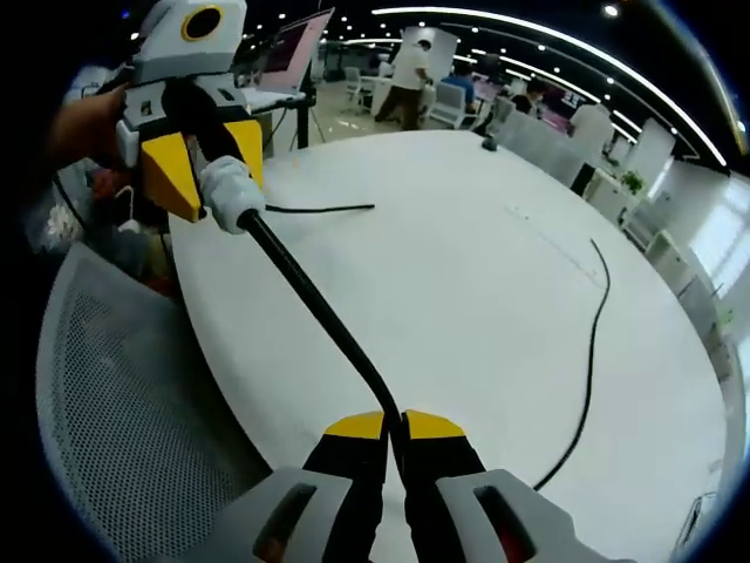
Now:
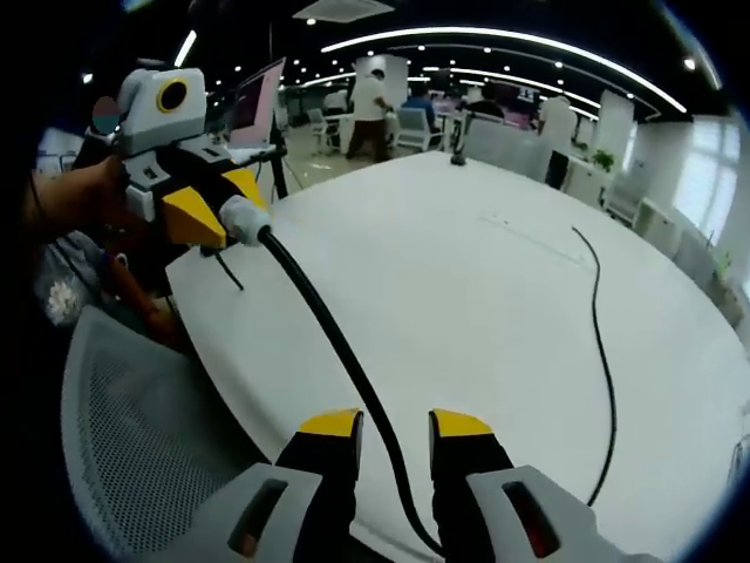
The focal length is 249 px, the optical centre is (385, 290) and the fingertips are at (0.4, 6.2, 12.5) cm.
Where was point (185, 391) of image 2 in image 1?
[166, 338]
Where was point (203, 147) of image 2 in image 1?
[220, 87]
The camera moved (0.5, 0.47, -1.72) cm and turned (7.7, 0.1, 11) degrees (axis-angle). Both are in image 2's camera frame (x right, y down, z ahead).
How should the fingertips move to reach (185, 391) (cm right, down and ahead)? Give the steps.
Same point in image 1: (166, 338)
Lens distortion: too large to triangulate
Estimated depth ~ 19.9 cm
Right of the camera ~ -23.0 cm
Down from the camera ~ 11.6 cm
From the fingertips = (right, down, depth) - fingertips = (-23.0, 11.6, 19.9) - (0.4, 6.2, 12.5) = (-23.4, 5.4, 7.4) cm
Would the fingertips close on that exact spot? no
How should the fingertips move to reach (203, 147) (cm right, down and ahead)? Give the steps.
Same point in image 1: (220, 87)
Lens distortion: too large to triangulate
Estimated depth ~ 13.3 cm
Right of the camera ~ -14.6 cm
Down from the camera ~ -11.5 cm
From the fingertips = (right, down, depth) - fingertips = (-14.6, -11.5, 13.3) - (0.4, 6.2, 12.5) = (-15.0, -17.7, 0.8) cm
Would the fingertips close on that exact spot? no
